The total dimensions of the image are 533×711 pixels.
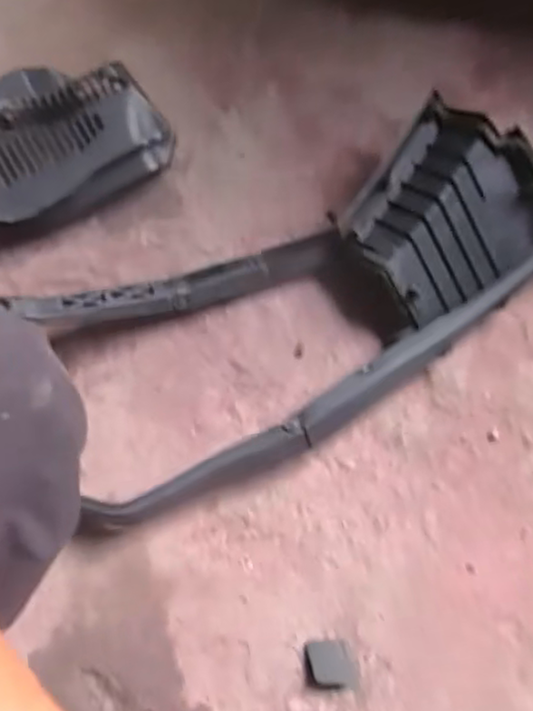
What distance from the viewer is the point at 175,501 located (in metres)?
0.603

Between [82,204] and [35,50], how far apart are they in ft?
0.702

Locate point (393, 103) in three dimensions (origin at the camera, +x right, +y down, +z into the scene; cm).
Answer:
(12.8, -25.4, 72.2)

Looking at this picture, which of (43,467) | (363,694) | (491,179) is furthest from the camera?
(491,179)

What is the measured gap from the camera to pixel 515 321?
2.181 ft

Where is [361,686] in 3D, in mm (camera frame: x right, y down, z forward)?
(77, 271, 573)

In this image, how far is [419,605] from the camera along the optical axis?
590 mm

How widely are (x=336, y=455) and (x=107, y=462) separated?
0.668ft

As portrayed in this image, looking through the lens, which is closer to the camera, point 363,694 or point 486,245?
point 363,694

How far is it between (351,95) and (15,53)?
14.42 inches

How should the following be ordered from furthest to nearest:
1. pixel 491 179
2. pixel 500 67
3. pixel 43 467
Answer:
pixel 500 67, pixel 491 179, pixel 43 467

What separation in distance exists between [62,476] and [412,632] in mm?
342

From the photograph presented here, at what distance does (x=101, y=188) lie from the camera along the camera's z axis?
671 millimetres

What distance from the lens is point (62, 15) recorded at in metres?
0.760

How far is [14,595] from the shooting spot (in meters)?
0.381

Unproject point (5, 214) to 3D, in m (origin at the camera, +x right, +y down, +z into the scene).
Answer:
(-0.241, -0.130, 0.632)

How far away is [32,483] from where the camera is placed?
0.384 m

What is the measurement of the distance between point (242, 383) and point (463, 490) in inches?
8.49

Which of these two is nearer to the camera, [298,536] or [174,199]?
[298,536]

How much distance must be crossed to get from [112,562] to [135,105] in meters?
0.421

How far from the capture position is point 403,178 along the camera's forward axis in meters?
0.654

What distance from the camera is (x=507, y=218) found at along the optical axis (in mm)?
666

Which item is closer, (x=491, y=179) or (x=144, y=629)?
(x=144, y=629)
